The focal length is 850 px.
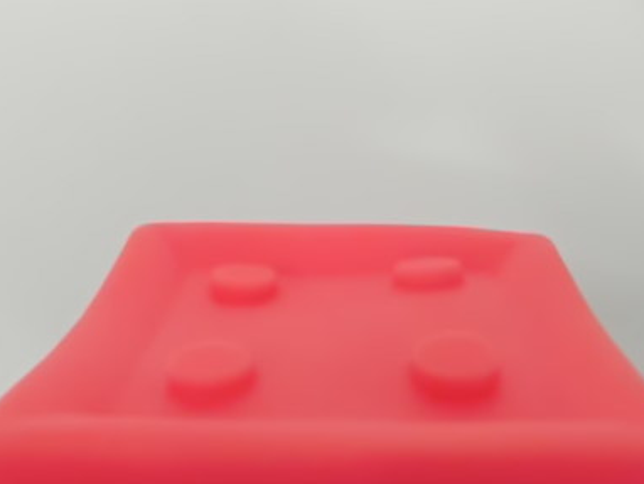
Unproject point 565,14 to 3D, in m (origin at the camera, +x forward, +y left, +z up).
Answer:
(0.181, -0.052, 0.049)

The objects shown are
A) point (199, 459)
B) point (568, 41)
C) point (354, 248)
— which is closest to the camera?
point (199, 459)

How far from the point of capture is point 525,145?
0.189 m

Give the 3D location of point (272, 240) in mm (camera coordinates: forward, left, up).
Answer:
(100, 6, 0)

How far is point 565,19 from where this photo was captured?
0.181 meters

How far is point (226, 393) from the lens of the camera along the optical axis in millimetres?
70

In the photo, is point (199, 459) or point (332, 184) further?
point (332, 184)

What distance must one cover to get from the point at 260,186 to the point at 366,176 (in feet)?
0.079

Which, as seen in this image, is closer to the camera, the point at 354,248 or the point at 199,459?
the point at 199,459

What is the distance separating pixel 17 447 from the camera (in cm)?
6.6

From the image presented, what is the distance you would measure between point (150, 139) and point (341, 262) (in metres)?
0.105

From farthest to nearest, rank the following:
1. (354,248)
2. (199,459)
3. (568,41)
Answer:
(568,41), (354,248), (199,459)

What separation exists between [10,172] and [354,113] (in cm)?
7.8

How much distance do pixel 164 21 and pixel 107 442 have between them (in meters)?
0.135

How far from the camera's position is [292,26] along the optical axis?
0.602 ft

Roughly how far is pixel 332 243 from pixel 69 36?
0.112 m

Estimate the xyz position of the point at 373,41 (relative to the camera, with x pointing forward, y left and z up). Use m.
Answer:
(0.184, -0.011, 0.043)

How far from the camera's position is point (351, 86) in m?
0.187

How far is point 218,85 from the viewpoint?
7.39 inches

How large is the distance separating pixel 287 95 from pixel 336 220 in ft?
0.099

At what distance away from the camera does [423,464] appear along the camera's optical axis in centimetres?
6.5

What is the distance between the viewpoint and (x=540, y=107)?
0.612 feet

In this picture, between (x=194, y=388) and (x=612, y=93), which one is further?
(x=612, y=93)
